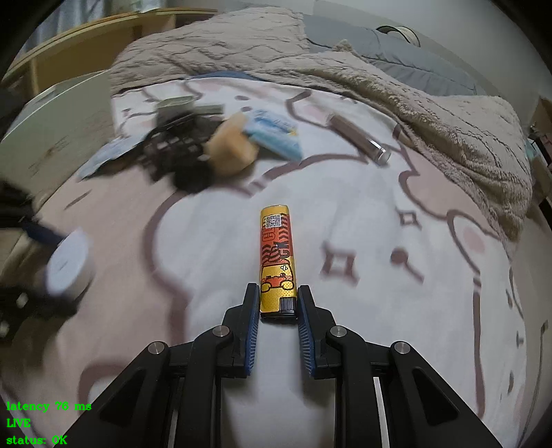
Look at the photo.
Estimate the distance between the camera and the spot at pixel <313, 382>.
9.1 cm.
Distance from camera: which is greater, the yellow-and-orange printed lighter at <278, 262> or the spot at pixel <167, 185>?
The spot at pixel <167, 185>.
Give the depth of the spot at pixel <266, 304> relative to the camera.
10.9 cm.
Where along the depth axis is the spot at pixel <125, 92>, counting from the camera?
33.2 cm.
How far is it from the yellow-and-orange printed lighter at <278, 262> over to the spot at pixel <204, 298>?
4.7 cm.
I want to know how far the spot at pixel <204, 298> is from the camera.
11.1 cm.
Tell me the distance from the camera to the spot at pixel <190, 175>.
15.5 cm.
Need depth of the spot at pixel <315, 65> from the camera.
33.9 cm.
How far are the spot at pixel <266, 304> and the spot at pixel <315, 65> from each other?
46.9 cm.
